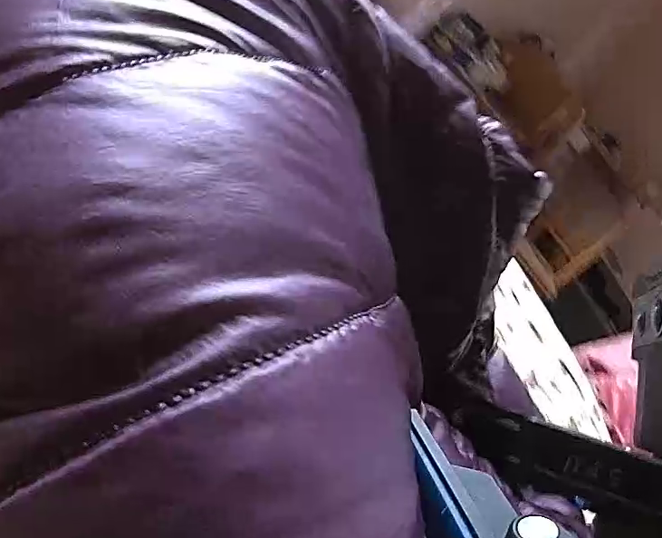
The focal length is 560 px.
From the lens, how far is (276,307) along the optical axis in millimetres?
81

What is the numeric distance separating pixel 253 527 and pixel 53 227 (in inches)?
1.98

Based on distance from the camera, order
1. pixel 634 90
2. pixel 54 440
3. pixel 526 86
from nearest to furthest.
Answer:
pixel 54 440
pixel 526 86
pixel 634 90

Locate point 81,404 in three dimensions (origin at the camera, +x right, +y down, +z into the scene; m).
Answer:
(-0.033, 0.018, 0.068)

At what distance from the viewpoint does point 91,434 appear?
6.7cm

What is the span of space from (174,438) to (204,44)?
7.3cm

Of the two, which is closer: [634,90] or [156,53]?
[156,53]

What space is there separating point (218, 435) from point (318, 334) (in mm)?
22

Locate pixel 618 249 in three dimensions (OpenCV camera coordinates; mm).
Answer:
(1440, -102, 2521)

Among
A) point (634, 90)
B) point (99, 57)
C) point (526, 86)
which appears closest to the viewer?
point (99, 57)

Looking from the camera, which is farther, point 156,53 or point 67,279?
point 156,53

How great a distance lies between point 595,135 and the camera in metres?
2.58

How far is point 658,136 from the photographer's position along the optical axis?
2.39 meters

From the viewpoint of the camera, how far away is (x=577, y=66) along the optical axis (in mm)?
2427

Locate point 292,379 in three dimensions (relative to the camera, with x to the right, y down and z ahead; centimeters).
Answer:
(-0.5, 1.6, 7.8)

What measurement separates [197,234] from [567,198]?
7.017 ft

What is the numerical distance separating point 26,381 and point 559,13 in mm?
2536

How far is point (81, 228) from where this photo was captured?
0.240 feet

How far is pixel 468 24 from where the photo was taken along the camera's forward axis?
74.77 inches

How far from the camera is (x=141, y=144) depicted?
0.269ft

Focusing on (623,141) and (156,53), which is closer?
(156,53)

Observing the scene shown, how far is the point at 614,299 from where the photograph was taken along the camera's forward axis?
95.51 inches
